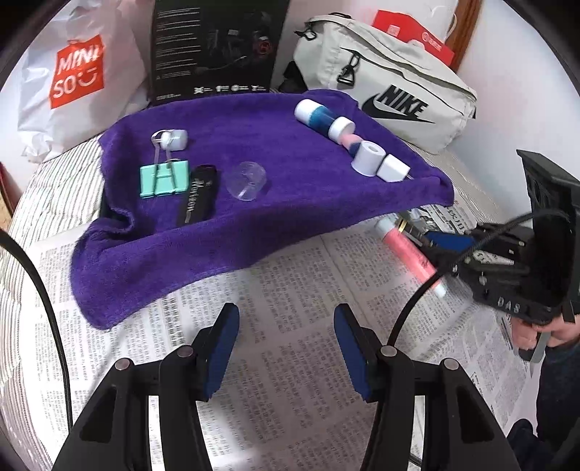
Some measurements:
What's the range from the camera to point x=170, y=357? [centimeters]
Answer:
6.9
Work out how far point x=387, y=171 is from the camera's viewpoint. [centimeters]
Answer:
21.7
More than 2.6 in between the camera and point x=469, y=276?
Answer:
Yep.
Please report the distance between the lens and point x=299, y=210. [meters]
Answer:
0.136
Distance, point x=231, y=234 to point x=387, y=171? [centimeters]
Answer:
18.8
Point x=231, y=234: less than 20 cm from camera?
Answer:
Yep.
